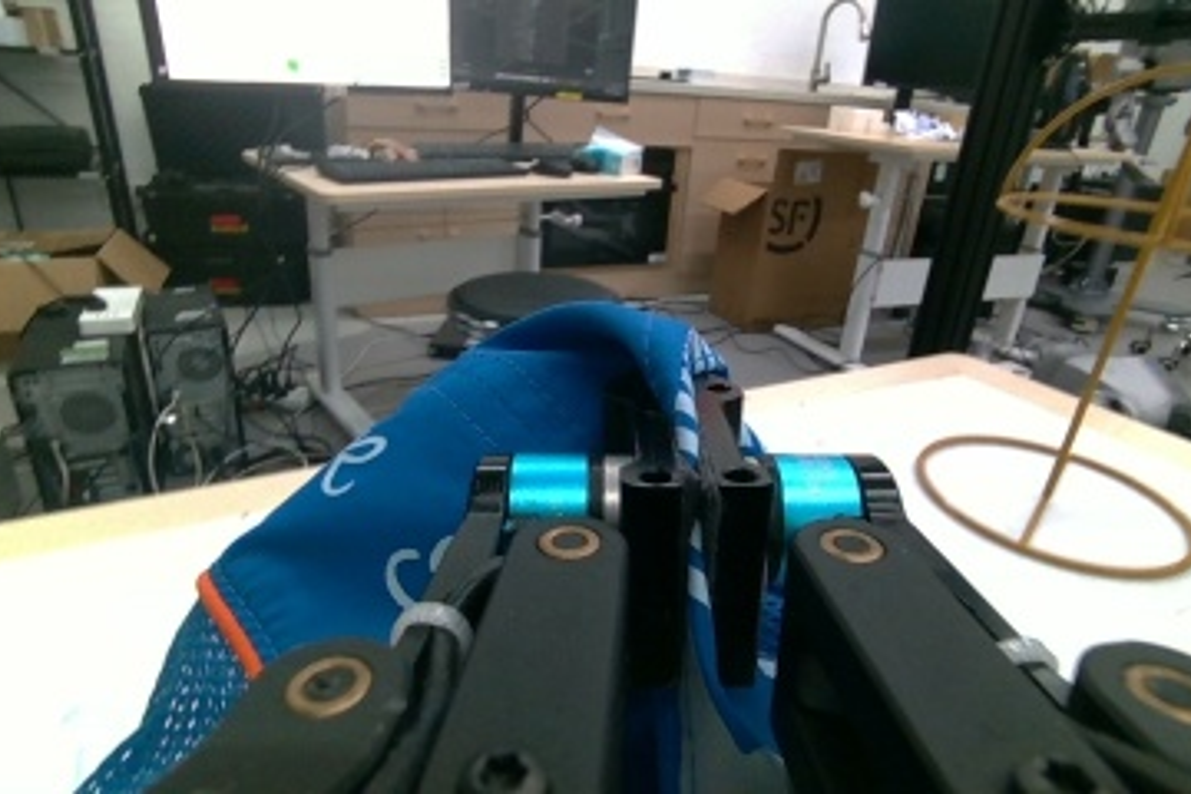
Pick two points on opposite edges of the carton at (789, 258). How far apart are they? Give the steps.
True size ≈ 62.6 cm
Opposite edges: (789, 150), (789, 322)
Size in the image = 322 - 150 = 172 px
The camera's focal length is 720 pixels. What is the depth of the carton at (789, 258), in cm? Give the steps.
Depth = focal length * true size / size in the image = 720 * 62.6 / 172 = 262.0 cm
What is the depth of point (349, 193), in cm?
125.8
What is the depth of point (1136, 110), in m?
2.818
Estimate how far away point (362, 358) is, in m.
2.196
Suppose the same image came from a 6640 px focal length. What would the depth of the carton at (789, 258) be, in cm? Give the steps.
Depth = focal length * true size / size in the image = 6640 * 62.6 / 172 = 2416.7 cm
